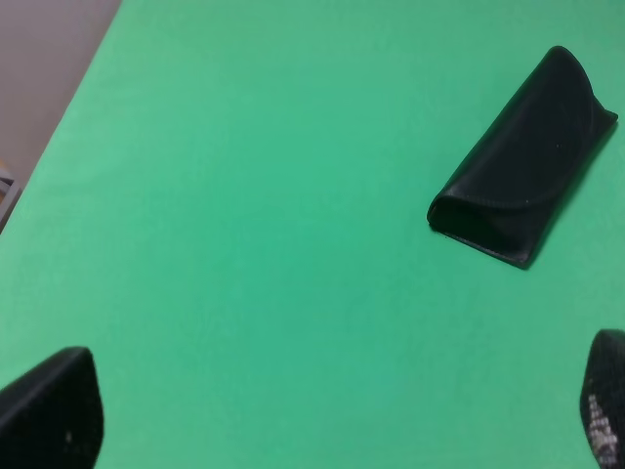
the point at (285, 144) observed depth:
0.474 m
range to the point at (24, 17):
0.767 m
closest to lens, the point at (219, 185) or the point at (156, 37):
The point at (219, 185)
